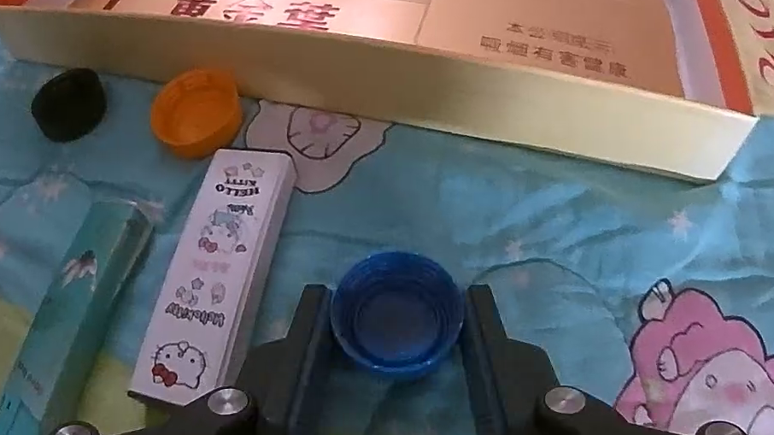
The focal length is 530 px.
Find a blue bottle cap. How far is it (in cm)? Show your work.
Position in the image: (394, 309)
Opposite edges: (339, 284), (454, 341)
Apparent size = sqrt((454 - 339)^2 + (341 - 284)^2) = 128 px
Real size: about 2.9 cm
Distance from the camera = focal length * real size / apparent size = 530 * 2.9 / 128 = 12.0 cm
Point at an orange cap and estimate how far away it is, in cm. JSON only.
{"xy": [195, 113], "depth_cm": 16.4}
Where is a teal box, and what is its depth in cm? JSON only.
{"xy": [52, 367], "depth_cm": 10.8}
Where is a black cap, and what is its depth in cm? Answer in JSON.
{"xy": [71, 101], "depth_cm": 16.8}
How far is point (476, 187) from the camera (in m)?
0.152
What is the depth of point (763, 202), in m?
0.150
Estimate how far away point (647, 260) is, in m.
0.138
